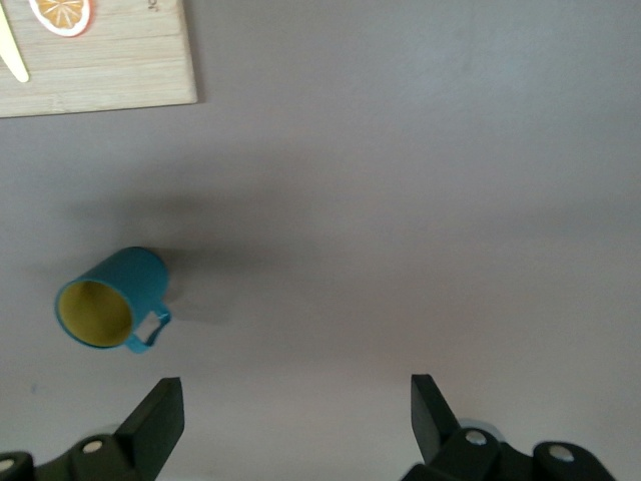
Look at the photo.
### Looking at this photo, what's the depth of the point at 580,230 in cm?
44 cm.

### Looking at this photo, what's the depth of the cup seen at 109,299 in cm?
46 cm.

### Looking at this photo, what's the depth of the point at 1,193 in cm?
44 cm.

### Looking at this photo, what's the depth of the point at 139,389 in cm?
53 cm.

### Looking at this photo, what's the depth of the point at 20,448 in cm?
58 cm.

